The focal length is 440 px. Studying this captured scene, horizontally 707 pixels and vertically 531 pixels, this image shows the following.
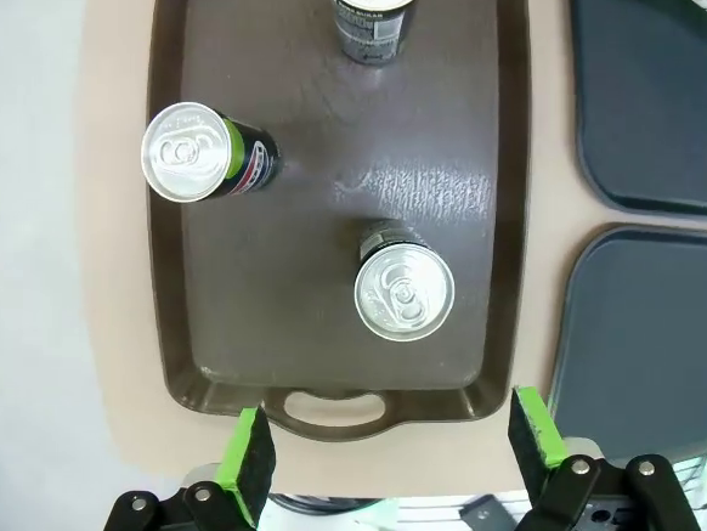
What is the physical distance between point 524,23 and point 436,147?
121 millimetres

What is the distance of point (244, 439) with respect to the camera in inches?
4.44

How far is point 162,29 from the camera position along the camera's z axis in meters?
0.28

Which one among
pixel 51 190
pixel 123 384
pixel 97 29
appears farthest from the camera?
pixel 123 384

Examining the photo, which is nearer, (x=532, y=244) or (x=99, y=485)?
(x=532, y=244)

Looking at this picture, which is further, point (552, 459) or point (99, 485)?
point (99, 485)

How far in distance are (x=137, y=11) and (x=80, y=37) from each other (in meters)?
0.06

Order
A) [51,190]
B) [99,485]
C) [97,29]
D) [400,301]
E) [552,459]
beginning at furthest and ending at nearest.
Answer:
[99,485]
[51,190]
[97,29]
[400,301]
[552,459]

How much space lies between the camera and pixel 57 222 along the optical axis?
0.34 m

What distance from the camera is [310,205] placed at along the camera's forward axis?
329 millimetres

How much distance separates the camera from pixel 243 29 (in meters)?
0.30

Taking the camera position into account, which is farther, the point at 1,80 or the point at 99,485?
the point at 99,485

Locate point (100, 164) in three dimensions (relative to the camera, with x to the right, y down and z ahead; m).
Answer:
(-0.215, -0.087, 0.326)

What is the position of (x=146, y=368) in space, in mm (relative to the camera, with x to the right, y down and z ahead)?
(-190, 94, 366)

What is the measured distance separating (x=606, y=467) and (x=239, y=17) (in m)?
0.35

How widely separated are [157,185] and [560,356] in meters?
0.34

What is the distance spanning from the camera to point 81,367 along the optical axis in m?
0.37

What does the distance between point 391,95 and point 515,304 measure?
0.18 m

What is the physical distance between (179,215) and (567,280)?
1.053ft

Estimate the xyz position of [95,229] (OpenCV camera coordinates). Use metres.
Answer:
(-0.225, -0.033, 0.338)

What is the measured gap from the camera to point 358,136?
0.32 m

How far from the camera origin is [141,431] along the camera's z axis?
1.255ft

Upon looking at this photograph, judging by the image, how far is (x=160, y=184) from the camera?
0.696 ft
